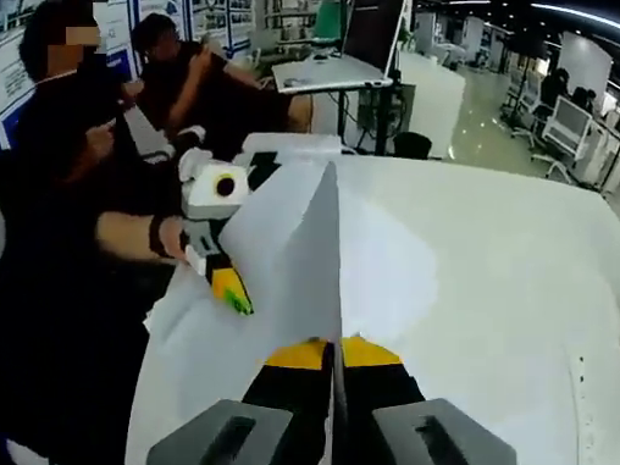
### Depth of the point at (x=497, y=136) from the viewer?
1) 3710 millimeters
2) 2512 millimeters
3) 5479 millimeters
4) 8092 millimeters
2

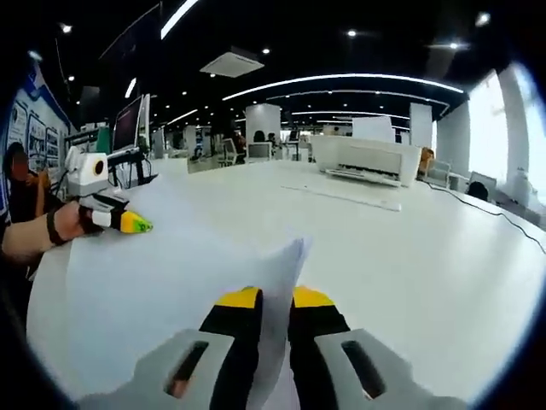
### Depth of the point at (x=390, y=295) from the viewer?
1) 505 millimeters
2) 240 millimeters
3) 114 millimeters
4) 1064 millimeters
3

